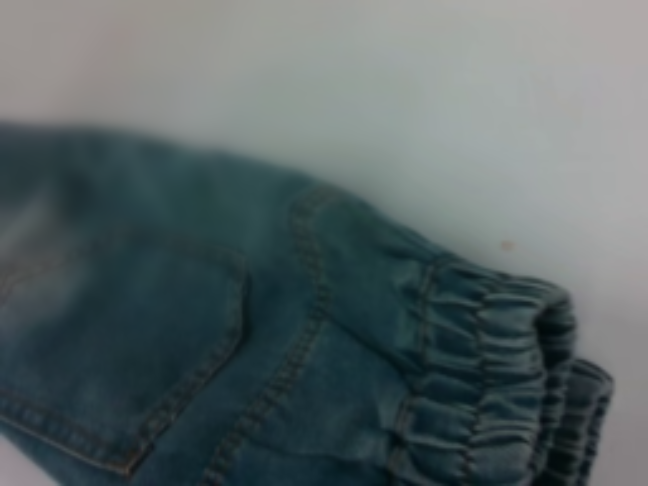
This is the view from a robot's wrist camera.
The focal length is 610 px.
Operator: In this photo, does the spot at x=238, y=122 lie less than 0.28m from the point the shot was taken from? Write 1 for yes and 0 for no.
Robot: 0
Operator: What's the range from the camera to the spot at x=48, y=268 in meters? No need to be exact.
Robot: The z-distance from the camera to the spot at x=48, y=268 is 0.32m.
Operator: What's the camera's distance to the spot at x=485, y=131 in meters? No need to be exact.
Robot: From the look of it, the spot at x=485, y=131 is 0.30m from the camera.
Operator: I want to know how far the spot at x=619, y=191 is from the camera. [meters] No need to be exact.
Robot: The distance between the lens and the spot at x=619, y=191 is 0.26m.
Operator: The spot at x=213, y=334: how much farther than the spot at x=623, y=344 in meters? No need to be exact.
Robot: The depth gap between the spot at x=623, y=344 and the farther spot at x=213, y=334 is 0.04m.
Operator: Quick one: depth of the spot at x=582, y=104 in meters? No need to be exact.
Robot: Measured from the camera, the spot at x=582, y=104 is 0.28m away.
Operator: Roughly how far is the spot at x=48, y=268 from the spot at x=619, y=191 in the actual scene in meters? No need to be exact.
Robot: The segment joining the spot at x=48, y=268 and the spot at x=619, y=191 has a length of 0.27m.
